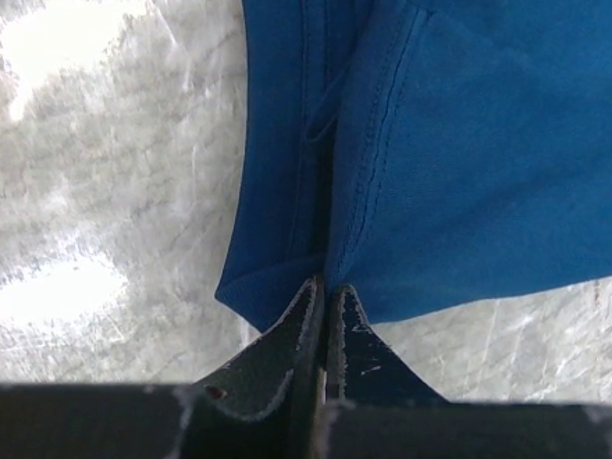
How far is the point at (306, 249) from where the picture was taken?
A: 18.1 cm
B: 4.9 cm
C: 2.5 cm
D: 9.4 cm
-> A
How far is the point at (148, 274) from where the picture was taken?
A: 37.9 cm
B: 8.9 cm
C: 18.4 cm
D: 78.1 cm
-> C
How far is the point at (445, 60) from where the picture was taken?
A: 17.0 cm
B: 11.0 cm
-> A
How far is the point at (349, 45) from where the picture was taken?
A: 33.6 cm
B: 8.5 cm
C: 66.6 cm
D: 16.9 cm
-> D
